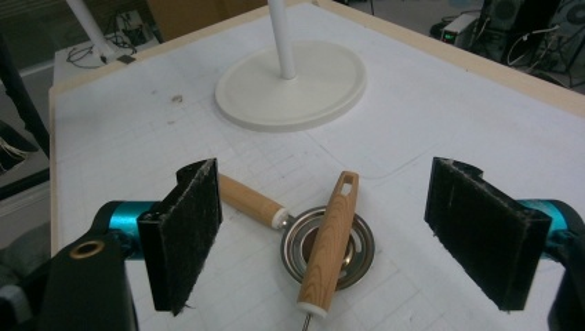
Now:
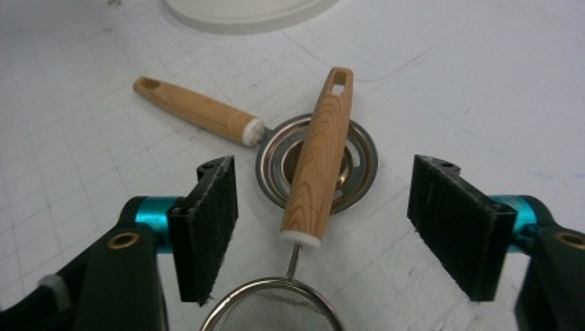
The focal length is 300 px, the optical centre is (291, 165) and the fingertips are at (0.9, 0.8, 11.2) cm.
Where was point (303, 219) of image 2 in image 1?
[314, 294]
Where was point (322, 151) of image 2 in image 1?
[331, 240]
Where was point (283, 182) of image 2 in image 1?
[301, 261]
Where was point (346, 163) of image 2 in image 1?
[351, 248]
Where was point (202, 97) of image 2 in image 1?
[241, 185]
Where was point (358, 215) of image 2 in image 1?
[358, 292]
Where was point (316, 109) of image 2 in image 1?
[328, 205]
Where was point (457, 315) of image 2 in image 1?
out of view
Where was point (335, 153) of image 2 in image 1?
[341, 242]
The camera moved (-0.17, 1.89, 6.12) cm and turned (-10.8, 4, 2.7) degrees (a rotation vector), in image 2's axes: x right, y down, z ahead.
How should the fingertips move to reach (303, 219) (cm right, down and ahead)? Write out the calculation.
Same point in image 1: (314, 294)
Lens distortion: small, but the shift is too small to rely on once the turn is undone
Depth ≈ 13.9 cm
Right of the camera = (x − centre x) × depth ÷ focal length = (303 − 291) × 13.9 ÷ 300 = 0.6 cm
Down from the camera = (y − centre y) × depth ÷ focal length = (219 − 165) × 13.9 ÷ 300 = 2.5 cm
From the fingertips = (right, down, depth) − fingertips = (0.6, 2.5, 13.9) − (0.9, 0.8, 11.2) = (-0.3, 1.7, 2.7) cm
Between the fingers? no
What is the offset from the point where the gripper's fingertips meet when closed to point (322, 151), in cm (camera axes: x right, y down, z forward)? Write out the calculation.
Same point in image 1: (331, 240)
Lens distortion: small
With the camera's turn undone = (331, 240) rotated by (10.8, -4, -2.7) degrees = (311, 180)
Disparity in y = 180 − 151 = 29 px
Pixels from centre = 180 − 165 = 15 px
Depth = (focal length × move down − pixels from centre × move ahead) ÷ disparity = (300 × 1.89 − 15 × 6.12) ÷ 29 = (567 − 91.8) ÷ 29 = 475.2 ÷ 29 = 16.4 cm
Right of the camera = (x − centre x) × depth ÷ focal length = (322 − 291) × 16.4 ÷ 300 = 1.7 cm
Down from the camera = (y − centre y) × depth ÷ focal length = (151 − 165) × 16.4 ÷ 300 = -0.8 cm
From the fingertips = (right, down, depth) − fingertips = (1.7, -0.8, 16.4) − (0.9, 0.8, 11.2) = (0.8, -1.6, 5.2) cm
Between the fingers? no
